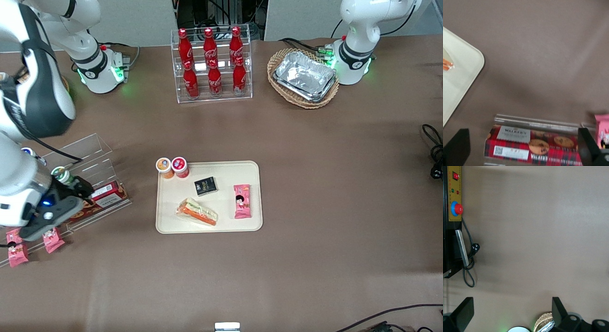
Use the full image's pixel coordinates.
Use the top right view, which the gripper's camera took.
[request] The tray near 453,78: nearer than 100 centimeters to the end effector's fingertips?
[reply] yes
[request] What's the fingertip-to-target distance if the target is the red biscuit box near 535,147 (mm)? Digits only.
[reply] 261
